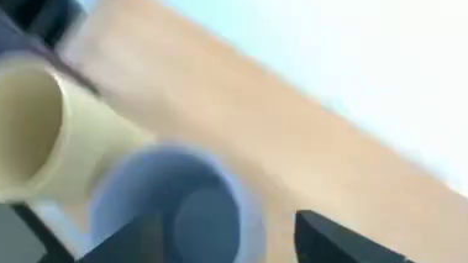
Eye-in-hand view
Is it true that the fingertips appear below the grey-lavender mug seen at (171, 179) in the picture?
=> Yes.
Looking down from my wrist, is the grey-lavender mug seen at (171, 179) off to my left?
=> Yes.
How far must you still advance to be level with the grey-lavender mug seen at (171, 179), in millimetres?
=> 136
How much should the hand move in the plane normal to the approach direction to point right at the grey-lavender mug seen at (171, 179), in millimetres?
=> 30 to the left, then 46 down
